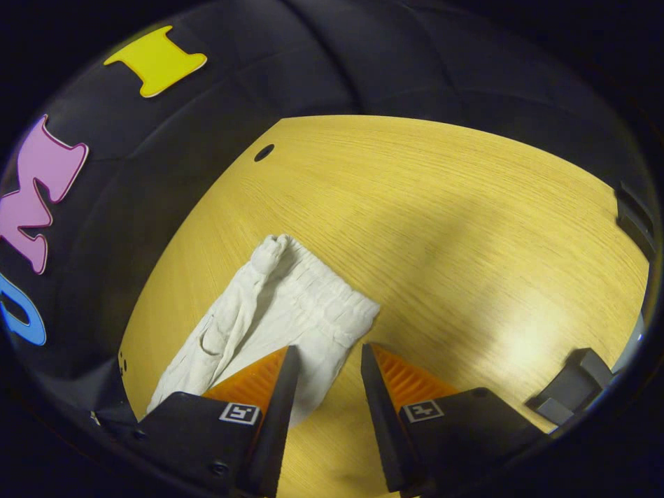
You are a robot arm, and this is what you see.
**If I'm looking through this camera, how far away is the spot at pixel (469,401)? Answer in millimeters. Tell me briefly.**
The spot at pixel (469,401) appears at a camera distance of 53 millimeters.

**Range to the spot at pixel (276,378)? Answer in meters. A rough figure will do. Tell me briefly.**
In camera coordinates, the spot at pixel (276,378) has a depth of 0.09 meters.

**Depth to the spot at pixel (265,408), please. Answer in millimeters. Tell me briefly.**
Measured from the camera, the spot at pixel (265,408) is 65 millimeters away.

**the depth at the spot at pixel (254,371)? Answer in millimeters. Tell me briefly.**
The distance from the camera to the spot at pixel (254,371) is 99 millimeters.

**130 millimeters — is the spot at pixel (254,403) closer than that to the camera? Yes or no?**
yes

